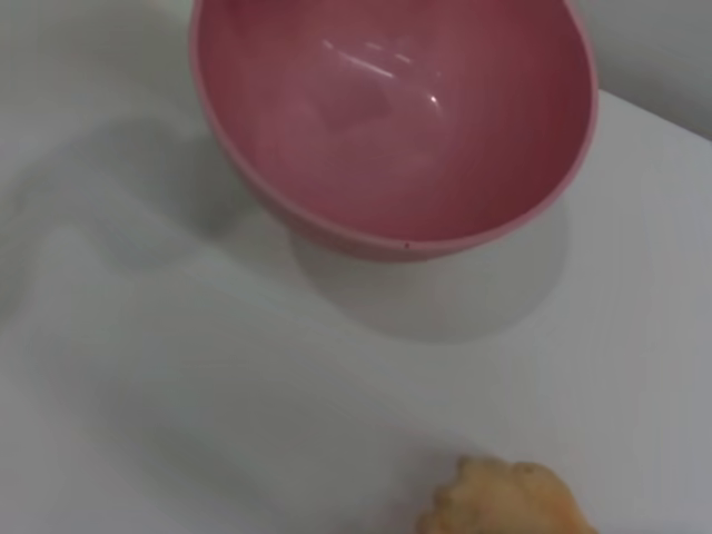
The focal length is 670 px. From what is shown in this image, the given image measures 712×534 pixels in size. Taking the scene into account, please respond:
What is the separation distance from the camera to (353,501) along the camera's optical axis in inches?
10.56

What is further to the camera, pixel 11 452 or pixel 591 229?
pixel 591 229

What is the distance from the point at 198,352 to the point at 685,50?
34.3 centimetres

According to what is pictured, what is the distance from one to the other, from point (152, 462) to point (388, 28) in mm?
239

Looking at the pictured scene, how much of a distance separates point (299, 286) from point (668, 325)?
0.18m

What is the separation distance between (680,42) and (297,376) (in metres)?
0.32

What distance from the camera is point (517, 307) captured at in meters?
0.33

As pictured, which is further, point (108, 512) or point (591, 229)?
point (591, 229)

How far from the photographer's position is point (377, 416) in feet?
0.95

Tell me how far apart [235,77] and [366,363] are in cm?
14.4

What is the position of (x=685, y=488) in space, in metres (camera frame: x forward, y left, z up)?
(0.289, -0.137, -0.094)

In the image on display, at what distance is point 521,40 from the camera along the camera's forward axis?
1.069 ft

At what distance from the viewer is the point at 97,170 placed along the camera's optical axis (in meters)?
0.35

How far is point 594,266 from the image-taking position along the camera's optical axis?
0.35 meters

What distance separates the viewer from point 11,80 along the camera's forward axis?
378 millimetres

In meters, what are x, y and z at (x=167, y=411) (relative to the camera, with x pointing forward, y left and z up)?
(0.280, 0.081, -0.059)

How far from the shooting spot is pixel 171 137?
1.209ft

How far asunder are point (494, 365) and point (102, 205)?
206mm

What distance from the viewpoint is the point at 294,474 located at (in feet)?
0.89

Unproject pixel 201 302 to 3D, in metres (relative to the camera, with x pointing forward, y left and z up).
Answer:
(0.311, 0.075, -0.015)
